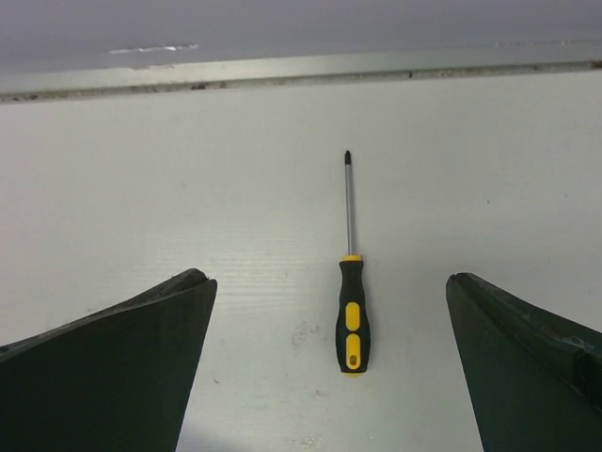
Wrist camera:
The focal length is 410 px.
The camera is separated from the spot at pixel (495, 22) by fourteen inches.
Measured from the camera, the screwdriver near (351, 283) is fourteen inches away.
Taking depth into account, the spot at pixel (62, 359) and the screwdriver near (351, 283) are twelve inches apart.
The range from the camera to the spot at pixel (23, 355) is three inches.
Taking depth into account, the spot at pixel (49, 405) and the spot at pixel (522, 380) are four inches apart.
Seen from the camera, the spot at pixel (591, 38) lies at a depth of fifteen inches.
